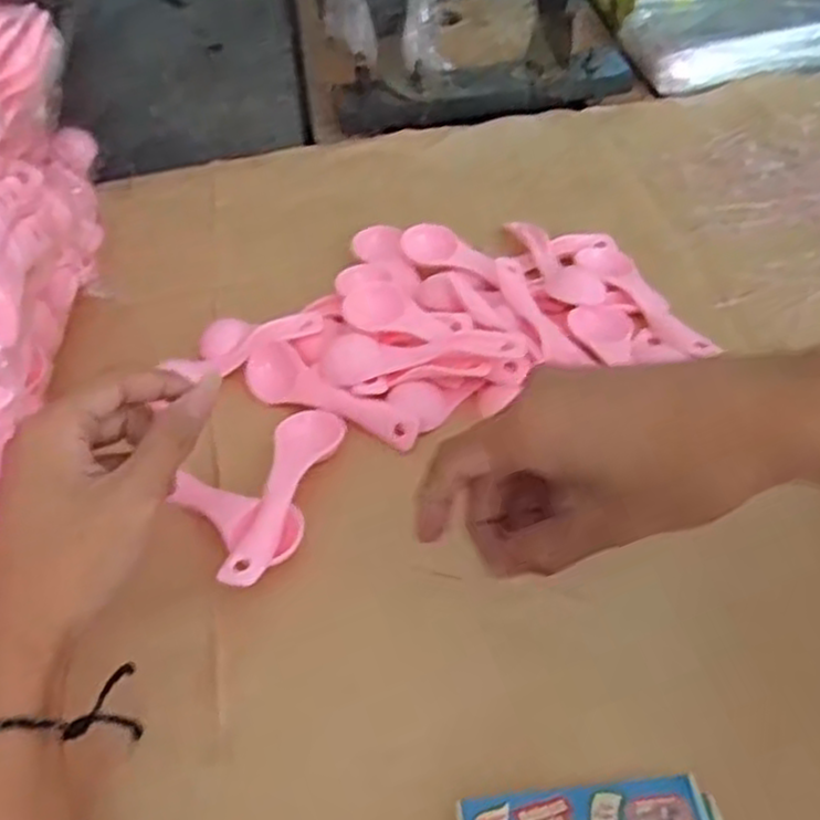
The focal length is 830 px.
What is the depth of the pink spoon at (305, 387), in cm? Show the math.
Edges: (245, 364), (417, 425)
Real span across the line of sight ~ 9.9 cm
Apparent span = sqrt((417 - 245)**2 + (425 - 364)**2) = 182 px
Depth = focal length * real span / apparent span = 830 * 9.9 / 182 = 45.1 cm
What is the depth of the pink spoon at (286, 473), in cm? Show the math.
Edges: (323, 411), (227, 585)
Real span across the line of sight ~ 9.8 cm
Apparent span = sqrt((323 - 227)**2 + (585 - 411)**2) = 199 px
Depth = focal length * real span / apparent span = 830 * 9.8 / 199 = 40.9 cm
